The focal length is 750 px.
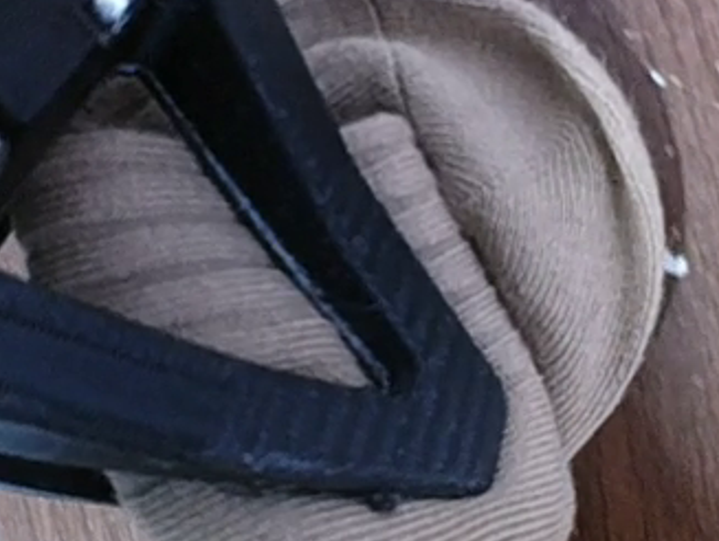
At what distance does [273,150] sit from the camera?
0.07 meters

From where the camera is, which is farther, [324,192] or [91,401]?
[324,192]

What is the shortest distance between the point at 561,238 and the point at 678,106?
0.071 feet

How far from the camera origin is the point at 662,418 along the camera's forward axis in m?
0.08

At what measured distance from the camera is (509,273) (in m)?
0.08

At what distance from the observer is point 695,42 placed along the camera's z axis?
79mm

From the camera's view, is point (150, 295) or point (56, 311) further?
point (150, 295)

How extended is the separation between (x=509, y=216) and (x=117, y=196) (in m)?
0.04

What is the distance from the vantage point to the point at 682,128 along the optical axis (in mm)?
81

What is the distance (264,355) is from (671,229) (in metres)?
0.05

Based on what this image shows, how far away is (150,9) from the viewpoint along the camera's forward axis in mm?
62

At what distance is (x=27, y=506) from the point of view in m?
0.14

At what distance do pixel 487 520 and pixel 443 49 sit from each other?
2.08 inches

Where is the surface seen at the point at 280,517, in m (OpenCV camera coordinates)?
(-0.007, 0.023, 0.067)

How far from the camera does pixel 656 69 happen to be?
0.08m

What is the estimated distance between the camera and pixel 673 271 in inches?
3.23

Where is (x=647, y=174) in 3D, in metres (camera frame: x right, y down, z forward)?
(0.033, -0.011, 0.080)

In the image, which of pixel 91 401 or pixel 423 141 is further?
pixel 423 141

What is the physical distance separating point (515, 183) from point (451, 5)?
0.074ft

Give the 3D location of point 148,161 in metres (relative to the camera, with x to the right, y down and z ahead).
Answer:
(-0.021, -0.010, 0.070)

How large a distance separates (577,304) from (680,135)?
2.4 cm
